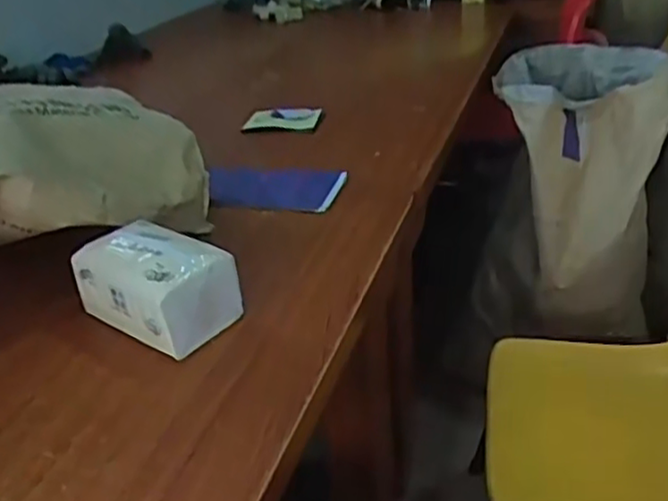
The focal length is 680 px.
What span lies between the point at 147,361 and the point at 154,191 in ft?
0.727

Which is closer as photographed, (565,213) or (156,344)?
(156,344)

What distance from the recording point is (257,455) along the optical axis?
0.486 m

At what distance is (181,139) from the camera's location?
796 millimetres

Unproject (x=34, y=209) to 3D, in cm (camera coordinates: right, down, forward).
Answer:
(-27.7, -3.8, 62.7)

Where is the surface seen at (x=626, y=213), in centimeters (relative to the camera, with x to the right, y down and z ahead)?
(46.8, -5.9, 108.6)

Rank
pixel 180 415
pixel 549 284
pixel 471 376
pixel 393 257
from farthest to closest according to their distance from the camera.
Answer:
pixel 471 376
pixel 549 284
pixel 393 257
pixel 180 415

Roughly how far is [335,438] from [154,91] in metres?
0.849

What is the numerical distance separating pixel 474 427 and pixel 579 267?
383mm

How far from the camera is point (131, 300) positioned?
1.915 ft

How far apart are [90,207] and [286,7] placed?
4.747ft

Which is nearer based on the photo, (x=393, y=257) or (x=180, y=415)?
(x=180, y=415)

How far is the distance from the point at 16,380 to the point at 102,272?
11.6 cm

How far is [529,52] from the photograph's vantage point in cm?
121.3

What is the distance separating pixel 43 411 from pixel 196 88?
1.020 metres

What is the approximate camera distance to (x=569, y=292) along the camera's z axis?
3.672 ft

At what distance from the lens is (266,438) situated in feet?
1.641

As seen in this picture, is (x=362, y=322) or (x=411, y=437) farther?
(x=411, y=437)

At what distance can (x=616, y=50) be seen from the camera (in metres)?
1.160

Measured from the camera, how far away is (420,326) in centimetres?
133.5

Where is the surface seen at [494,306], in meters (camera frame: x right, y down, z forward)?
(0.299, 0.104, 1.260)

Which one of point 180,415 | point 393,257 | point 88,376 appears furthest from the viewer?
point 393,257

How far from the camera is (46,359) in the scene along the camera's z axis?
0.611 meters
